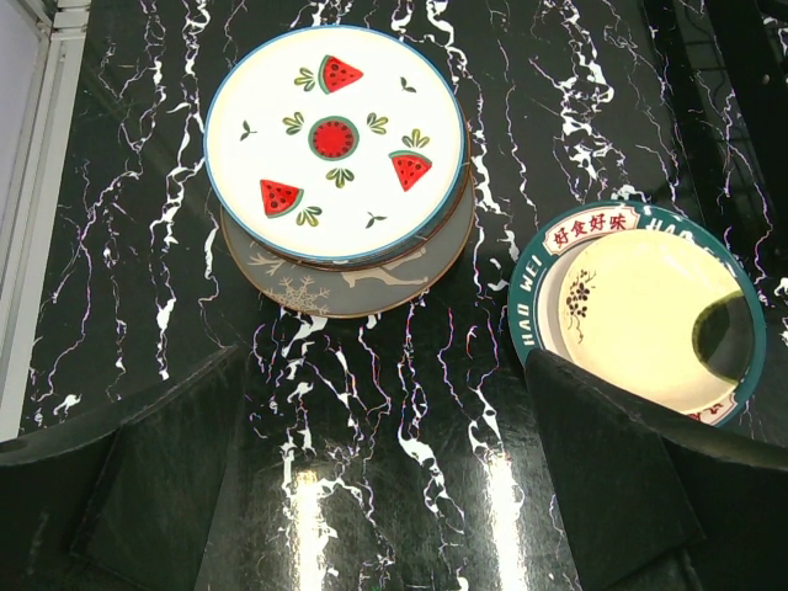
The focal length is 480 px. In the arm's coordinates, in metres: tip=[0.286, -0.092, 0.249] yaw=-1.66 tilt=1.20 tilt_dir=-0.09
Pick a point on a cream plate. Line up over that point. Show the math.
Cream plate: at (335, 134)
Spot straight below the gripper: (396, 426)
Offset right in the picture ≈ -0.051 m
Offset up in the picture ≈ 0.227 m
Picture right, in the arm's axes = (cos(yaw), sin(yaw)) = (cos(-1.66), sin(-1.66)) = (-0.089, -0.996)
Picture up, in the arm's axes = (-sin(yaw), cos(yaw)) = (0.996, -0.089)
Move = offset right * picture right + offset up * picture up = -0.051 * (-0.089, -0.996) + 0.227 * (0.996, -0.089) = (0.231, 0.031) m
New position = tip + move = (0.286, -0.092) + (0.231, 0.031) = (0.517, -0.061) m
Distance to move = sqrt(0.231^2 + 0.031^2) = 0.233 m
Already lined up (within 0.02 m)? 0.233 >= 0.02, so no
